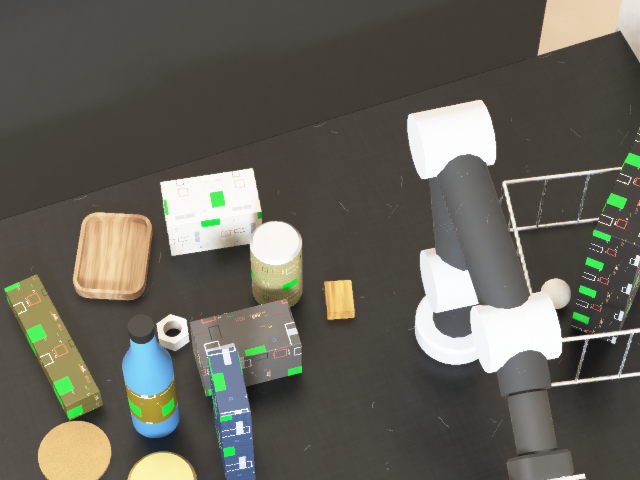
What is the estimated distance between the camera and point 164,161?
282.6cm

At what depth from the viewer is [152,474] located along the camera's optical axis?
213.0 centimetres

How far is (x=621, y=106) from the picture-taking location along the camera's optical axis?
247.7 cm

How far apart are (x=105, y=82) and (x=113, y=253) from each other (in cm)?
37.2

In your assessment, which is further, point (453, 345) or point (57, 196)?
point (57, 196)

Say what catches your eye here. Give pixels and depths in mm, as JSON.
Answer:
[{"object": "can", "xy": [276, 263], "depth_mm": 2194}, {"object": "nut", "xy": [173, 324], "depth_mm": 2272}]

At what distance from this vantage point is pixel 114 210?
2.38m

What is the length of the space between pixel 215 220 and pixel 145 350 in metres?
0.30

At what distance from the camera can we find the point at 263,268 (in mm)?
2209

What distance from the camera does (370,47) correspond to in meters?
2.78

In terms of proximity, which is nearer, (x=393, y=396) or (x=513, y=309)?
(x=513, y=309)

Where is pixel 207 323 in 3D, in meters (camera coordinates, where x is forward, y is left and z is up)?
(2.195, 0.141, -0.105)

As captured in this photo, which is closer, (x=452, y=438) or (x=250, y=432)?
(x=250, y=432)

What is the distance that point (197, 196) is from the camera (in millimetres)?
2302

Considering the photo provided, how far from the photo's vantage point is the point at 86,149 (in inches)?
107.27

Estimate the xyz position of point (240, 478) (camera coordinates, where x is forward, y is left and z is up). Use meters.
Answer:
(2.152, 0.098, -0.293)

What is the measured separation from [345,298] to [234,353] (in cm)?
27.6

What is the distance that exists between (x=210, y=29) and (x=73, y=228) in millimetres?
414
